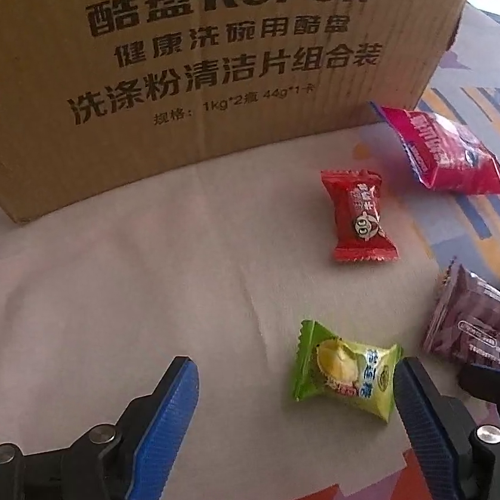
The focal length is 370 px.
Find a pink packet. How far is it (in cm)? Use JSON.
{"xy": [450, 150], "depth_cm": 15.8}
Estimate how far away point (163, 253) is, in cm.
14.7
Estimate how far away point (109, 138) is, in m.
0.128
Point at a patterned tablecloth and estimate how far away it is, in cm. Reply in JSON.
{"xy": [92, 293], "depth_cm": 13.5}
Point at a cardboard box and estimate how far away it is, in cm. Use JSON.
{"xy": [182, 42], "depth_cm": 10.5}
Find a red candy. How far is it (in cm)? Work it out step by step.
Location: (361, 215)
Endpoints: (353, 170), (366, 262)
Size in the image = √((366 - 353)² + (262 - 170)²) = 93 px
Physical size ≈ 4.1 cm
Distance = focal length × physical size / size in the image = 370 × 4.1 / 93 = 16.3 cm
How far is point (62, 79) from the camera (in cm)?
9.4
